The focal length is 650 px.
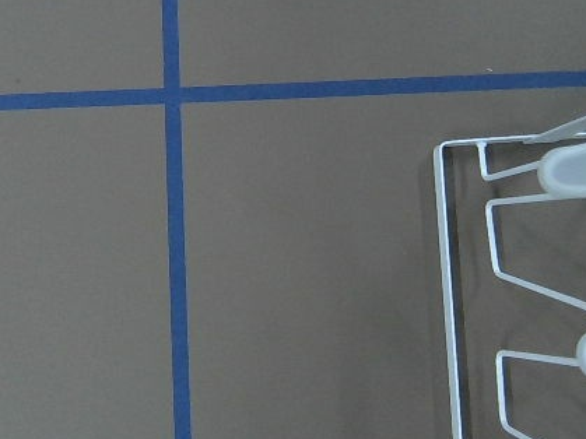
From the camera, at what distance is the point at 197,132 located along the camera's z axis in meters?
0.404

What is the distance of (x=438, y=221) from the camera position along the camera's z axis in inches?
16.06

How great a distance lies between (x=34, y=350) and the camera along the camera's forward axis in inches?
15.46

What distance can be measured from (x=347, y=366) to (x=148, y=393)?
122mm

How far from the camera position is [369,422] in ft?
1.313

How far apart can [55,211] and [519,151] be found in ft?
0.955

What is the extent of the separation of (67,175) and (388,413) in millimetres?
246

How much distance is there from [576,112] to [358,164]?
14.0cm

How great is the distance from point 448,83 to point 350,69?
6.2 centimetres

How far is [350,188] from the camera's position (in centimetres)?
40.6

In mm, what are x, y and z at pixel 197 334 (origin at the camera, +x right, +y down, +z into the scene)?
(-59, 71, 398)

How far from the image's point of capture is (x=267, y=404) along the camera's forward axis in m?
0.398

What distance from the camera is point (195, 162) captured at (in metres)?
0.403

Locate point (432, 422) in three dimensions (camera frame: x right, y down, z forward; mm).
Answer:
(84, 123, 402)

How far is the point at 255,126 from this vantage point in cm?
40.6

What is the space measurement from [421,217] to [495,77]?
3.93 inches

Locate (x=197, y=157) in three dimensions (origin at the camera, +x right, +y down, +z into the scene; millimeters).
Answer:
(-60, -39, 403)

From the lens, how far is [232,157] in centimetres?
40.4
